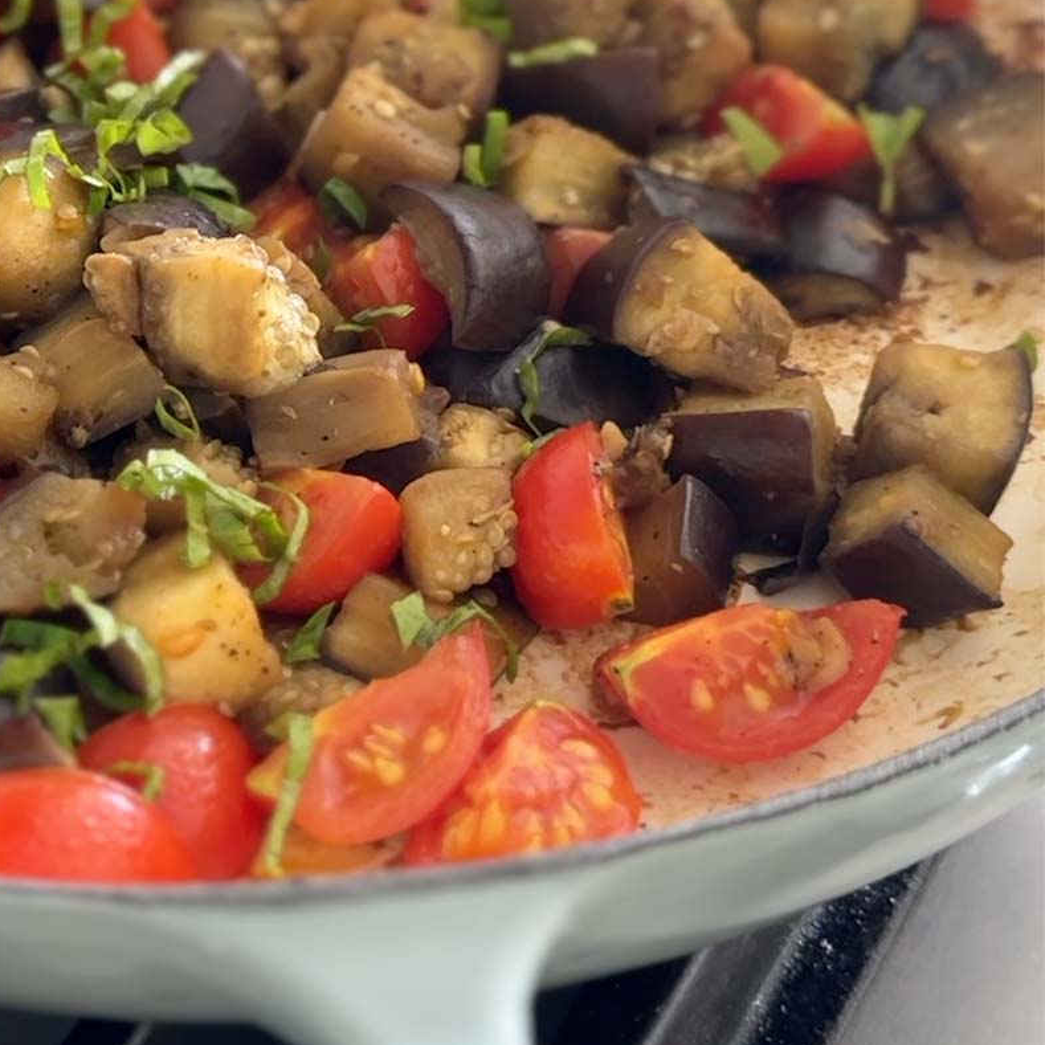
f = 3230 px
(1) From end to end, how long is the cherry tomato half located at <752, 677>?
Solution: 3.6 cm
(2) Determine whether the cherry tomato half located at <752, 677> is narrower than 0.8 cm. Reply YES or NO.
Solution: NO
